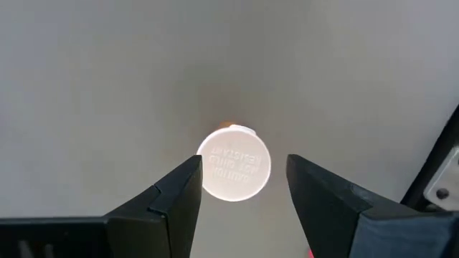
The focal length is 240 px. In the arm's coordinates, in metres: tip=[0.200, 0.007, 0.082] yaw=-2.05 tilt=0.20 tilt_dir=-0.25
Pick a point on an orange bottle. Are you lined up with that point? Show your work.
Orange bottle: pixel (234, 164)
Going straight down, the gripper lands at: (249, 153)
Gap right in the picture ≈ -0.008 m
Gap up in the picture ≈ -0.006 m
Picture right, in the arm's axes = (cos(yaw), sin(yaw)) = (cos(-2.05), sin(-2.05)) = (-0.461, -0.887)
Picture up, in the arm's axes = (-sin(yaw), cos(yaw)) = (0.887, -0.461)
Move = gap right × picture right + gap up × picture up = -0.008 × (-0.461, -0.887) + (-0.006) × (0.887, -0.461) = (-0.002, 0.010) m
Target = tip + move = (0.200, 0.007) + (-0.002, 0.010) = (0.198, 0.017) m
Distance to move = √((-0.002)² + 0.010²) = 0.010 m
Lined up (within 0.02 m)? 0.010 < 0.02, so yes
